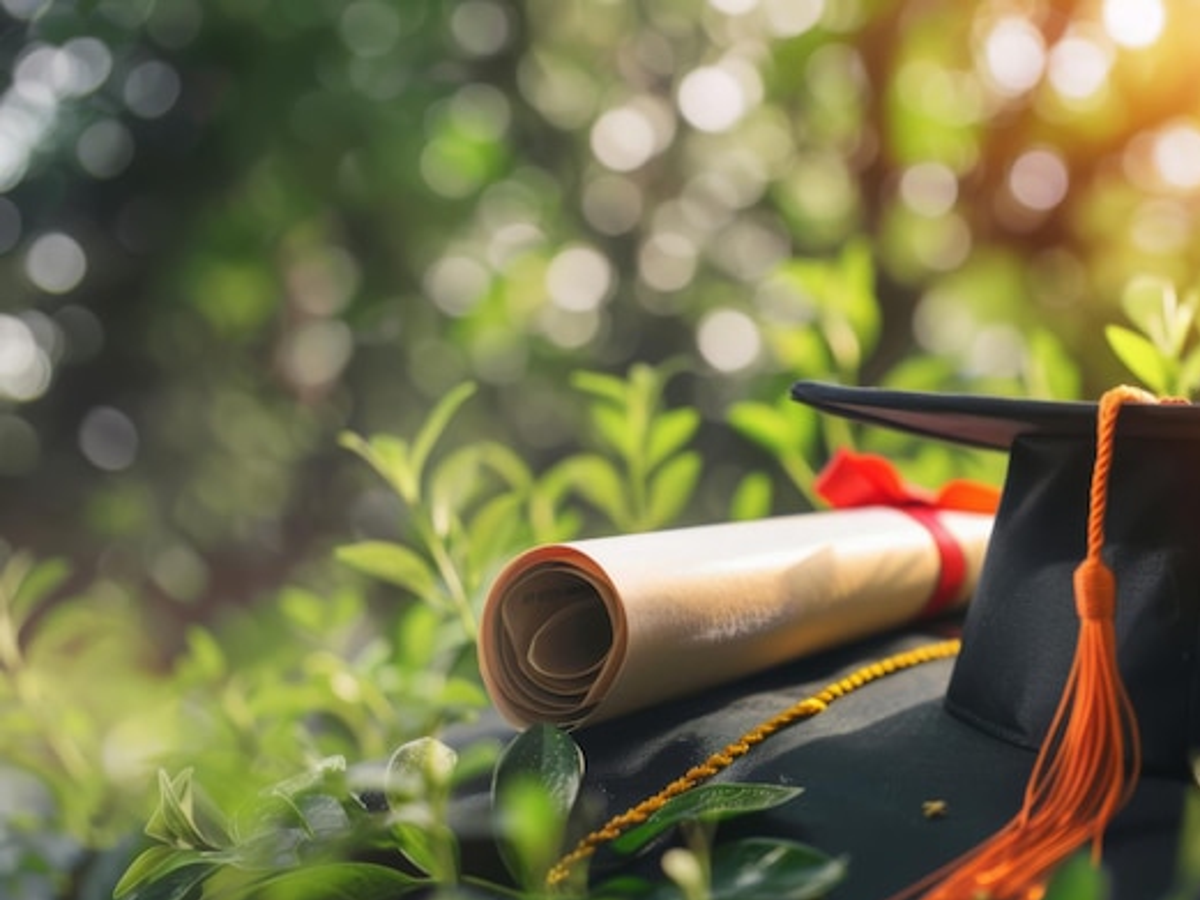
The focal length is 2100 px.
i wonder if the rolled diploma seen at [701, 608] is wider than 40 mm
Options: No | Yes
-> Yes
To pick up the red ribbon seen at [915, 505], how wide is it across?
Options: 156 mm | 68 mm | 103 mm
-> 68 mm
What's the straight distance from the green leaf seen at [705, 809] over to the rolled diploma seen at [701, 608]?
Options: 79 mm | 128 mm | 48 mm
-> 128 mm
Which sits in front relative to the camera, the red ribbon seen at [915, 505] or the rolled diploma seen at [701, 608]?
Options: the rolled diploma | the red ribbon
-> the rolled diploma
